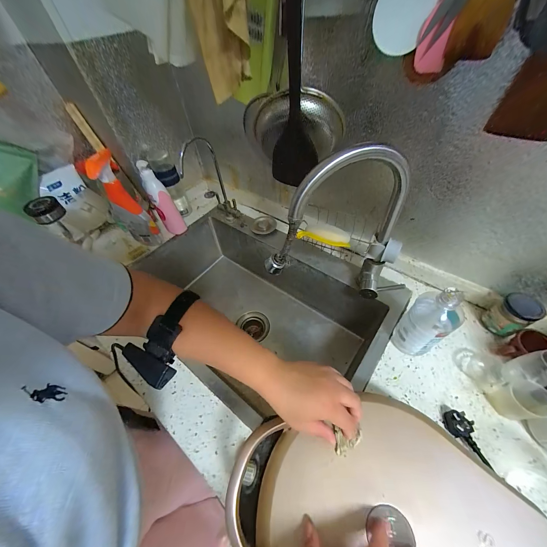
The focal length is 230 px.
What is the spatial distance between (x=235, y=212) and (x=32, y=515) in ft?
2.279

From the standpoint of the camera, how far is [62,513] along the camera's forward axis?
0.165 metres

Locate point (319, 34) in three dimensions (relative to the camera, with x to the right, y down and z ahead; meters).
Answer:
(0.074, -0.385, 0.371)

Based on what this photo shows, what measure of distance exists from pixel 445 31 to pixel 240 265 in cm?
72.1

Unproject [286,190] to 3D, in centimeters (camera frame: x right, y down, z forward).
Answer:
(3.8, -24.3, 67.8)

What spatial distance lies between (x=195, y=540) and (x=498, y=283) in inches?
44.06

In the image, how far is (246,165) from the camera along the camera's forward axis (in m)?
0.671

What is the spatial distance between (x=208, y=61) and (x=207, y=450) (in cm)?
64.9

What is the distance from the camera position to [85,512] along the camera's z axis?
0.596 ft

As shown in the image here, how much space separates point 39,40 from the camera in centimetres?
53.1

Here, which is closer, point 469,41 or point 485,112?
point 469,41

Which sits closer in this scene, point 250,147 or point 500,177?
point 500,177

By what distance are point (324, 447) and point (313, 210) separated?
1.513ft

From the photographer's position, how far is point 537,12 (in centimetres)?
15.5

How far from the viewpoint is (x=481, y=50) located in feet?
0.961

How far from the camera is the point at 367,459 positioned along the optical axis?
30.4 cm

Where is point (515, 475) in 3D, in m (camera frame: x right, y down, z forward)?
(0.366, 0.306, 0.349)

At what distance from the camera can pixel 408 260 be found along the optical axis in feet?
1.848

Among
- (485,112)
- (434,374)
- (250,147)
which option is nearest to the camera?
(485,112)

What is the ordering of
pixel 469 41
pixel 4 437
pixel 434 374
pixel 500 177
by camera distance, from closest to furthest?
1. pixel 4 437
2. pixel 469 41
3. pixel 500 177
4. pixel 434 374

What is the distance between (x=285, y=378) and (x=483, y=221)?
46.4 centimetres

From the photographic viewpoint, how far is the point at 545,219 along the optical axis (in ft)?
1.245
